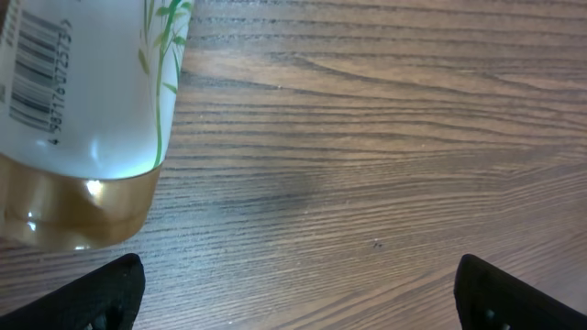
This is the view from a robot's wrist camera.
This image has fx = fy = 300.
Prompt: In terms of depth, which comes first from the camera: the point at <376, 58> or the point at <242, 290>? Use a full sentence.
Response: Between the point at <376, 58> and the point at <242, 290>, the lens is nearest to the point at <376, 58>.

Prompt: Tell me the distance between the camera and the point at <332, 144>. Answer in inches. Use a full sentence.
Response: Relative to the camera, the point at <332, 144> sits at a depth of 6.5 inches.

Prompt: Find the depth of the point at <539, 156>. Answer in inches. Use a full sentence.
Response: From the viewpoint of this photo, the point at <539, 156> is 9.9 inches away.

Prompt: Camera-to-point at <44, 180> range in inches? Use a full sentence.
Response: From the look of it, the point at <44, 180> is 3.1 inches from the camera.

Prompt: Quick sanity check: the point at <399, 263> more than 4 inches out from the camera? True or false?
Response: true

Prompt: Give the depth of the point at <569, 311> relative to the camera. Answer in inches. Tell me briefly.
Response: The point at <569, 311> is at a depth of 2.4 inches.

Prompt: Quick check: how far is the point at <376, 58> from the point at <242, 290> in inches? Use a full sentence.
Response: distance from the point at <376, 58> to the point at <242, 290> is roughly 6.1 inches

